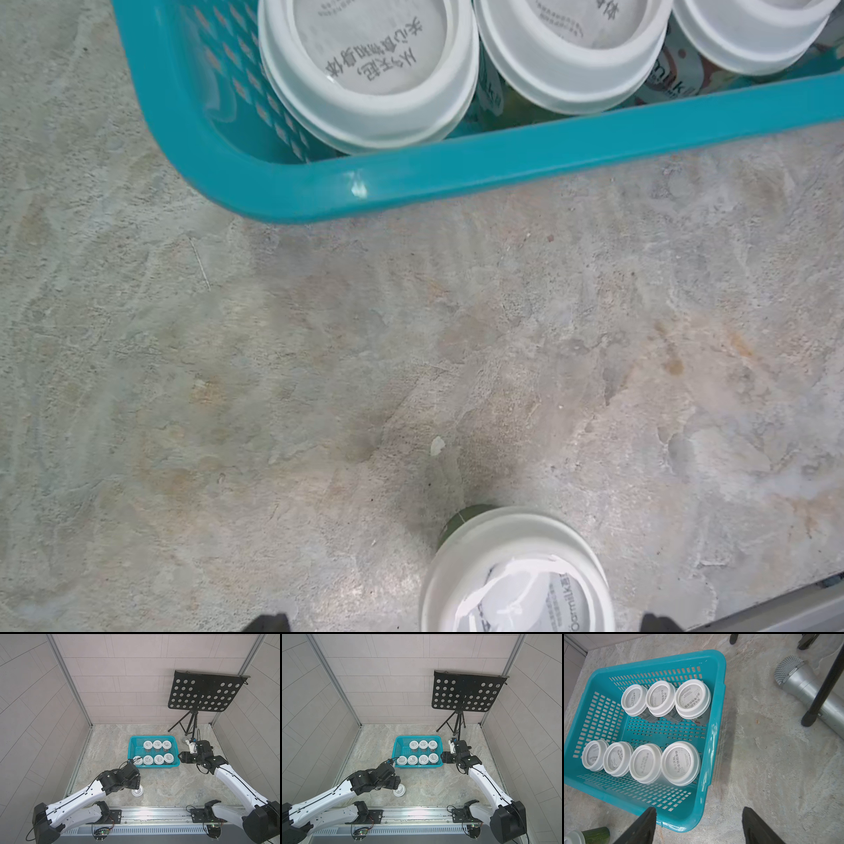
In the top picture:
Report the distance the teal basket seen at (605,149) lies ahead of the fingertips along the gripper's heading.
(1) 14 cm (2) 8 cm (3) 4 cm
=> (2) 8 cm
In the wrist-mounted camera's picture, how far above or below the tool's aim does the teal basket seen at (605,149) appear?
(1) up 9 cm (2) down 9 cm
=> (1) up 9 cm
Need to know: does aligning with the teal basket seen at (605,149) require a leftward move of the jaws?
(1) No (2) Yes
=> (1) No
